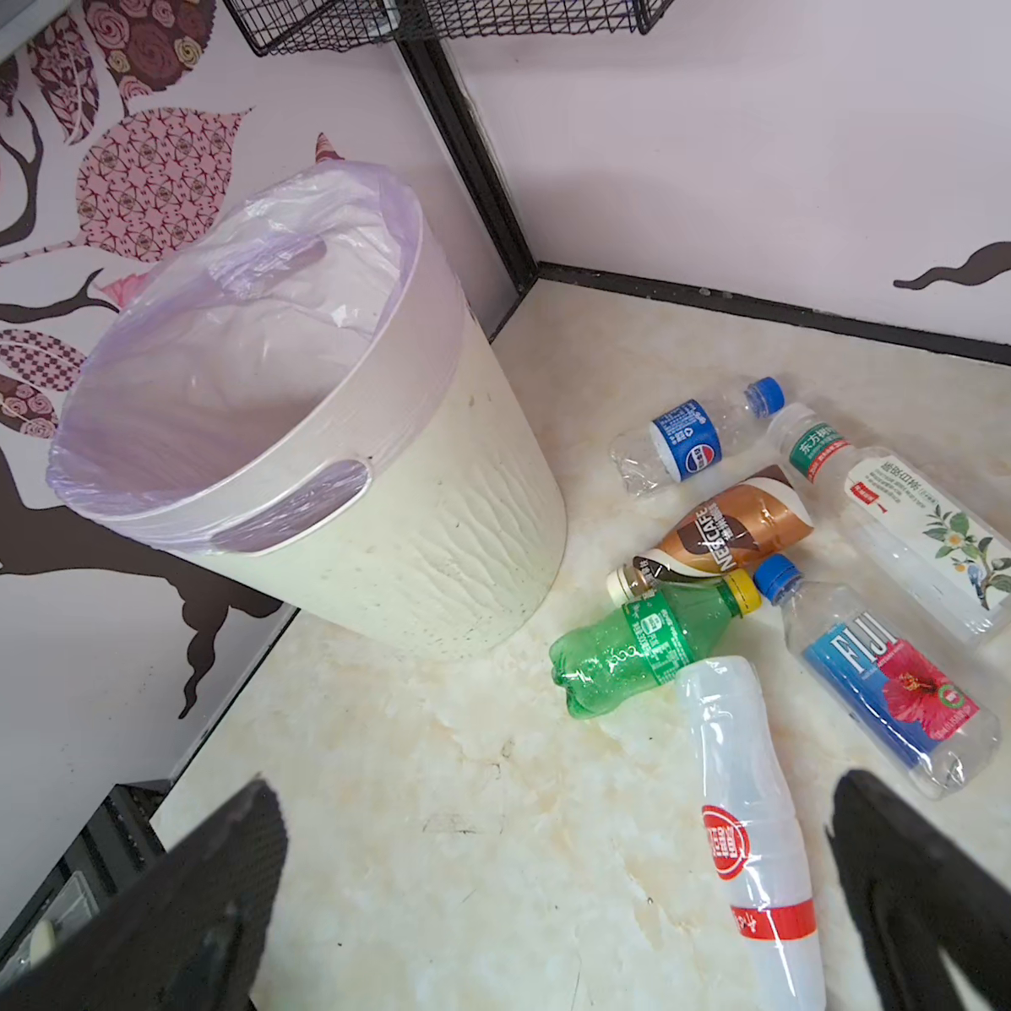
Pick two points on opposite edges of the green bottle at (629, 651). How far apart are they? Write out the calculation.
True size ≈ 15.7 cm
Edge pixels: (561, 685), (756, 589)
Size in the image = sqrt((756 - 561)^2 + (685 - 589)^2) = 217 px
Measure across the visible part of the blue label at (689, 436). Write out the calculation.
True size ≈ 5.4 cm
Edge pixels: (675, 408), (704, 467)
Size in the image = sqrt((704 - 675)^2 + (467 - 408)^2) = 66 px
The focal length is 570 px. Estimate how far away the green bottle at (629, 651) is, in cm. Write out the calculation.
Distance = focal length * true size / size in the image = 570 * 15.7 / 217 = 41.2 cm
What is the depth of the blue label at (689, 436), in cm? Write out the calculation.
Distance = focal length * true size / size in the image = 570 * 5.4 / 66 = 46.6 cm
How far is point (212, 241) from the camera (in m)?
0.421
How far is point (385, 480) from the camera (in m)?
0.314
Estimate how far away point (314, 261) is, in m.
0.450
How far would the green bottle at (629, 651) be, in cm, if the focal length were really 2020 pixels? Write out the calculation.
Distance = focal length * true size / size in the image = 2020 * 15.7 / 217 = 146.1 cm
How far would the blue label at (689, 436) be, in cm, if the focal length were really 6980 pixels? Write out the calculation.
Distance = focal length * true size / size in the image = 6980 * 5.4 / 66 = 571.1 cm
